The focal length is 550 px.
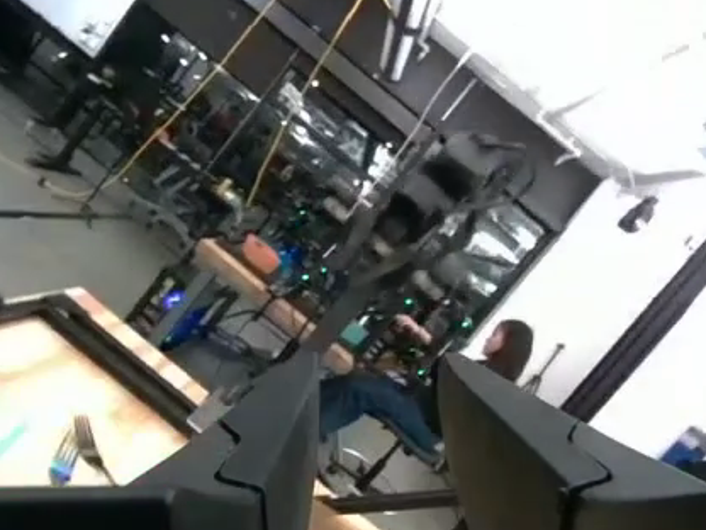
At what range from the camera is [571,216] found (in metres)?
4.677

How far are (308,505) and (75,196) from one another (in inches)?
165.97

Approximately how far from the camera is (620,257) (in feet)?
15.086

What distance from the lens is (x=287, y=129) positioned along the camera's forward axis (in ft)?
13.474

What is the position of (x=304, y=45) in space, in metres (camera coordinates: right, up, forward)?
(-0.364, 1.629, 4.108)

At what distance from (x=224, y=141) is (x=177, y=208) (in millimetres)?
796

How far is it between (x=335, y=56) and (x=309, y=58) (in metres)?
0.193

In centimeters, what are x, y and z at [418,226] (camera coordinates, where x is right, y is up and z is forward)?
(6.7, 3.9, 57.6)

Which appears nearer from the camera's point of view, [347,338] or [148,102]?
[347,338]

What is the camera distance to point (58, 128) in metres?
4.333

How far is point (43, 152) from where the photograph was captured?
413.8 centimetres

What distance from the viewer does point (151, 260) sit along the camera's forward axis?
12.483 feet

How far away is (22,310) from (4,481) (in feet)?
1.020

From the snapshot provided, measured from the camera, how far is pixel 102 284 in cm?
294.5

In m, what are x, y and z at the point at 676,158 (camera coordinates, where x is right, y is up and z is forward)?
(2.288, 0.749, 3.999)

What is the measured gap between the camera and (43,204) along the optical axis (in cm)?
332.6

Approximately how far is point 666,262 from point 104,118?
4575 mm

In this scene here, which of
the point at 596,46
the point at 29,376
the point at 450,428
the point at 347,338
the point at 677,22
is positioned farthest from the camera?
the point at 596,46

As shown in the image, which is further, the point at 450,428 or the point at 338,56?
the point at 338,56

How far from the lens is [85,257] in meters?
3.095

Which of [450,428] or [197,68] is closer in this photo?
[450,428]

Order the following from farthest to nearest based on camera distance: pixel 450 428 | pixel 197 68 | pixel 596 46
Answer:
pixel 197 68 > pixel 596 46 > pixel 450 428

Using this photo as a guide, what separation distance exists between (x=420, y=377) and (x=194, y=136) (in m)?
2.608
